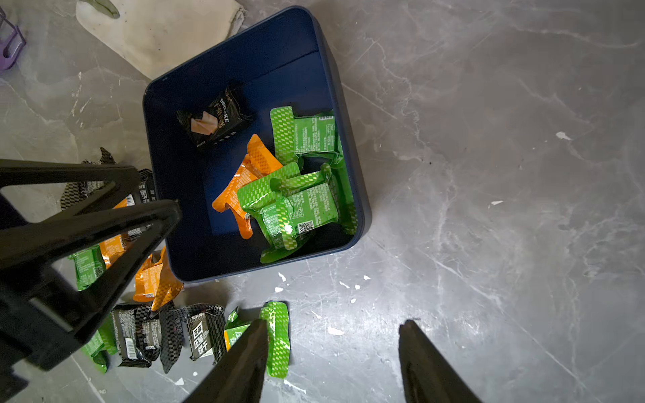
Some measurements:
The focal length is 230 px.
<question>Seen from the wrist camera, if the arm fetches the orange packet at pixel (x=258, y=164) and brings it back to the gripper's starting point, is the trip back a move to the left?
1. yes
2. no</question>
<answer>2. no</answer>
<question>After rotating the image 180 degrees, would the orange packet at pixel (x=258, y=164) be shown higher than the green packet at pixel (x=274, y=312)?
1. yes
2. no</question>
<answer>2. no</answer>
